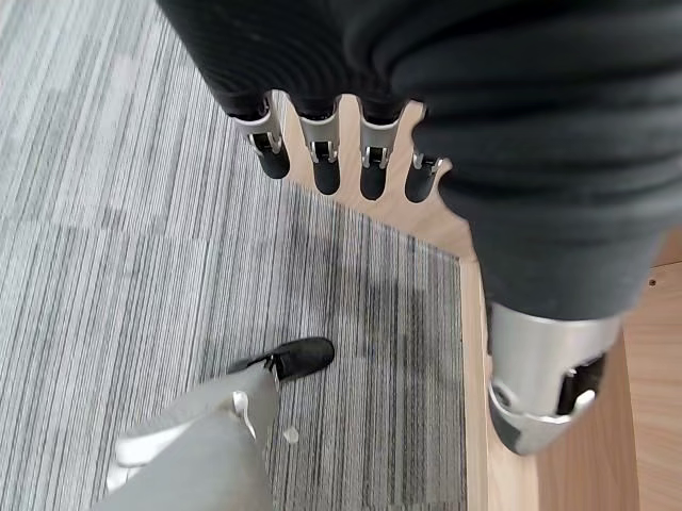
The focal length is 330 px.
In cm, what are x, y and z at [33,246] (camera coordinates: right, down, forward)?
(-47.5, -4.1, 50.3)

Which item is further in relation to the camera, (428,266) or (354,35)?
(428,266)

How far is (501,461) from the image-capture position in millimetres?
543

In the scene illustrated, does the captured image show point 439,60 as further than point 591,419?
No

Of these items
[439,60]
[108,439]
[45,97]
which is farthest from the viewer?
[45,97]

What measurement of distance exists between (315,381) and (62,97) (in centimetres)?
63.8

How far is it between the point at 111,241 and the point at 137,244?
38 mm

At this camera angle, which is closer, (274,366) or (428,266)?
(274,366)

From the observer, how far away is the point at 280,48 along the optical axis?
0.065 metres

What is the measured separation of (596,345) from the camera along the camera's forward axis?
0.203ft

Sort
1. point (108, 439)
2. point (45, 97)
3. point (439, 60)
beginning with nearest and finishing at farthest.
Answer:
point (439, 60), point (108, 439), point (45, 97)

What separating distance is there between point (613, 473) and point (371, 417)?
16.65 inches

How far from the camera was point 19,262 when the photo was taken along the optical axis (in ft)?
1.623

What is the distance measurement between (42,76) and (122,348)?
48.1cm

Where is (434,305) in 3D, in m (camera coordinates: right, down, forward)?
(0.167, 0.061, 0.650)

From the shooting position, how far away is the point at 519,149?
0.048m

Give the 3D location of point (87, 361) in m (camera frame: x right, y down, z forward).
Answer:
(-0.382, 0.129, 0.490)

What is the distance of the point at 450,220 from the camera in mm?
519

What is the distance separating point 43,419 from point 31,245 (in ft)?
0.840

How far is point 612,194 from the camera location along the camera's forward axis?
4.6 centimetres

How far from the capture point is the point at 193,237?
1.839 ft

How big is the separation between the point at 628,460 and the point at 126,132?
1.032 m

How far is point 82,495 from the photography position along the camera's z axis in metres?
0.455
